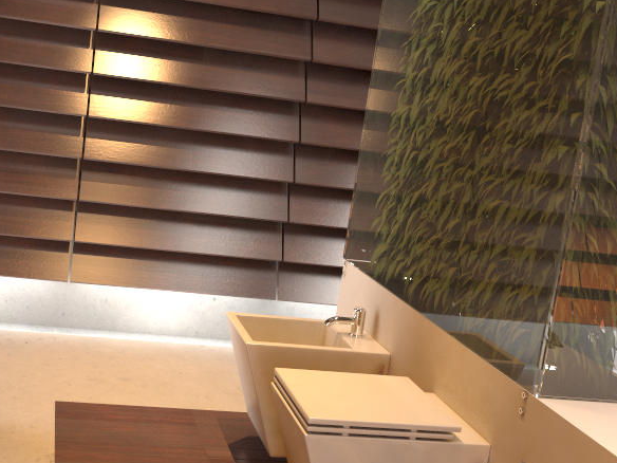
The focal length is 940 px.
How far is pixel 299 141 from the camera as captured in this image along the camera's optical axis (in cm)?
447

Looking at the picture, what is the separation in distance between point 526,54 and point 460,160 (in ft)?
1.30

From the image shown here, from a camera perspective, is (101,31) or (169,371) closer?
(169,371)

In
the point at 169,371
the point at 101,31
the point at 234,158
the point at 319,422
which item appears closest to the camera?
the point at 319,422

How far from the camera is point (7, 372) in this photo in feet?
11.4

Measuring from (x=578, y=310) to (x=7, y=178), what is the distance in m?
2.78

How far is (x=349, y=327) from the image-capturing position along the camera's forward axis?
320 cm

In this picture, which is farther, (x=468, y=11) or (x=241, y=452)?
(x=241, y=452)

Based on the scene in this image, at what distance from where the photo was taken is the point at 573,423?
1.98 meters

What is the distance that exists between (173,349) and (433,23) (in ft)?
6.38

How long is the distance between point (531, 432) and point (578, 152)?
2.05 ft

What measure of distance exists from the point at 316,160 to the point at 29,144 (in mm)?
1332

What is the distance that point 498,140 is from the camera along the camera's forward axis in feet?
7.89

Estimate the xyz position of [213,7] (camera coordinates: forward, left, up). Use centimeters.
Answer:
(424, 43, 102)

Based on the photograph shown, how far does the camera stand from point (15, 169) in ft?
13.5

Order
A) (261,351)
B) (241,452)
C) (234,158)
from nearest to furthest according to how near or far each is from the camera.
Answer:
(261,351) → (241,452) → (234,158)

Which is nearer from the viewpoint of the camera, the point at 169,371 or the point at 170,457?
the point at 170,457

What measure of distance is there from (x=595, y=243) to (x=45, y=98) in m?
2.72

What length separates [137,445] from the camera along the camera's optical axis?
3.01 meters

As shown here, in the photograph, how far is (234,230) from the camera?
14.5 feet

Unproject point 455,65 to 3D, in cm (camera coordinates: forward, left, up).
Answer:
(269, -42, 47)

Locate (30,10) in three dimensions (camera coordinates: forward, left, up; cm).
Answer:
(396, 120, 96)

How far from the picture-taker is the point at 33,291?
434 centimetres
